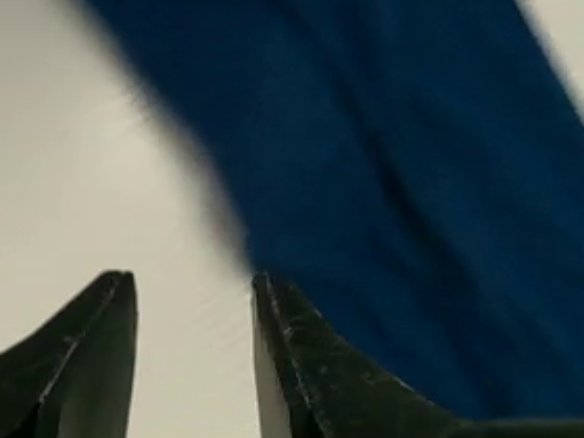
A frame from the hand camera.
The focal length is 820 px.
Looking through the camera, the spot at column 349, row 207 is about 370 mm away.
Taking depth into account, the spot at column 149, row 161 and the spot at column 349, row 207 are 92 mm apart.
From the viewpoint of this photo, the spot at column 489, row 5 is 402 mm away.
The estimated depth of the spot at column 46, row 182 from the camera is 346 mm.
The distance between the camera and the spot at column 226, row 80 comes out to 353 mm.
